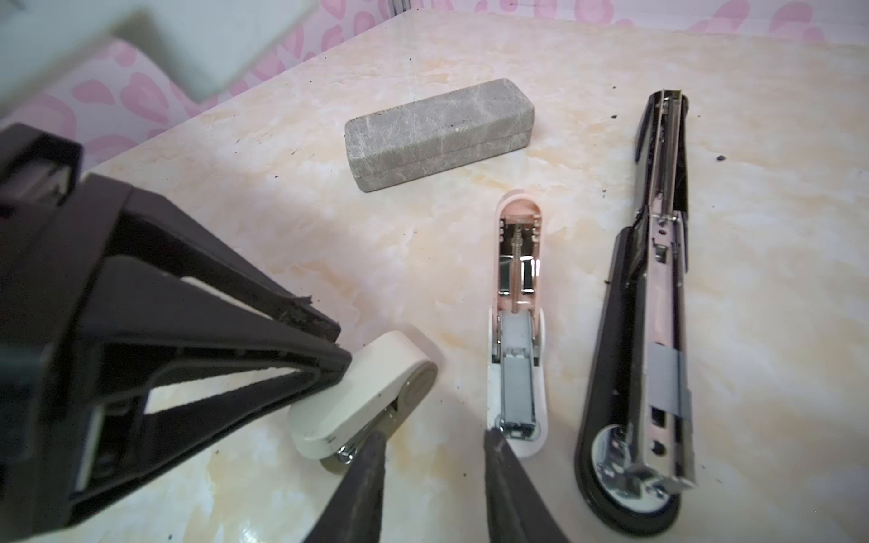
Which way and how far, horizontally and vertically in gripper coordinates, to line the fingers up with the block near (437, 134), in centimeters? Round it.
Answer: Right by 1 centimeter / up by 7 centimeters.
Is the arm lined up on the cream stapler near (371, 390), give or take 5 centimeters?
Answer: Yep.
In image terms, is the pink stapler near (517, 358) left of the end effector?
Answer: Nope.
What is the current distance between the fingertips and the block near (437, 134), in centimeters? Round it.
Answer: 22 centimeters.
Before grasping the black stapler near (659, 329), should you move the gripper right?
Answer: Yep.
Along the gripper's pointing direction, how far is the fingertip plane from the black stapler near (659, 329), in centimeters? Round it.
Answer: 5 centimeters.
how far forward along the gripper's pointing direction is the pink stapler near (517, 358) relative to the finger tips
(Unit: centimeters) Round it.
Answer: 5 centimeters.
